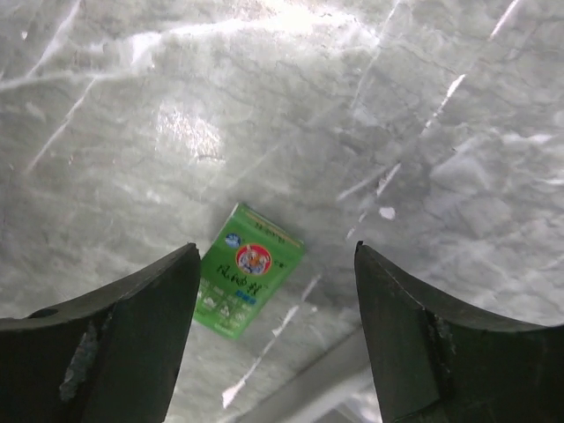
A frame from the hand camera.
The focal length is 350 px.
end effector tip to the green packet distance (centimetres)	1
